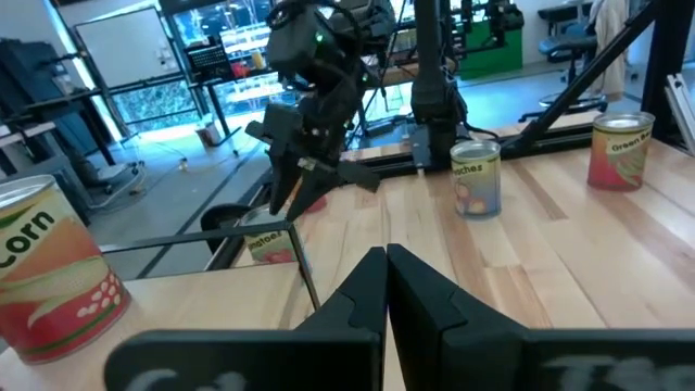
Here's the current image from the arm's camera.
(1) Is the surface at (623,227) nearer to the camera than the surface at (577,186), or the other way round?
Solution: the surface at (623,227)
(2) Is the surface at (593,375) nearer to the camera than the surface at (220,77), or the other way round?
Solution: the surface at (593,375)
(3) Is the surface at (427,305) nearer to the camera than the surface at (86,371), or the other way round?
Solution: the surface at (427,305)
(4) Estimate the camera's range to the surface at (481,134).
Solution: 72.8 centimeters
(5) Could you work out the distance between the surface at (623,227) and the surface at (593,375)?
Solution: 51.1 centimeters
